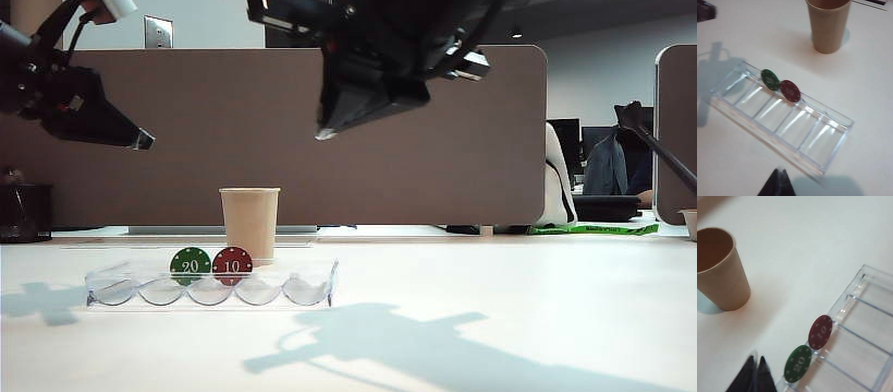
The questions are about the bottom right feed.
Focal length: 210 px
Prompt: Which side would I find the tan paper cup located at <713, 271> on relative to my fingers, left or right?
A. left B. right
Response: A. left

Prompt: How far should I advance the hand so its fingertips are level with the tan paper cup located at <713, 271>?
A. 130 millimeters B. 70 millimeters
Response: A. 130 millimeters

